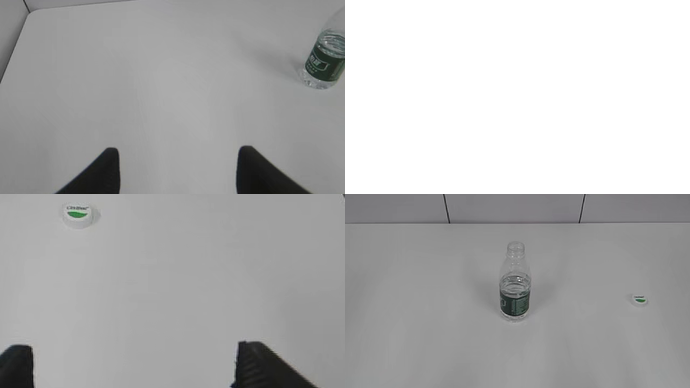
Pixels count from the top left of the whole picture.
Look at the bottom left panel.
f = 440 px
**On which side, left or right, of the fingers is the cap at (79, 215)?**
left

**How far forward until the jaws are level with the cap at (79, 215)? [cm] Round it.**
36 centimeters

